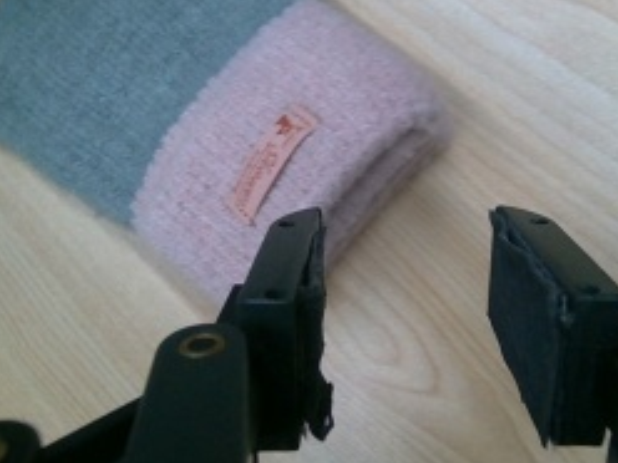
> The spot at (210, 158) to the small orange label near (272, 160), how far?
2.0 centimeters
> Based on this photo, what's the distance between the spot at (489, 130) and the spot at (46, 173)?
15.1 centimeters
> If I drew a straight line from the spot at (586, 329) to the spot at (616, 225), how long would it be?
9.1 centimeters
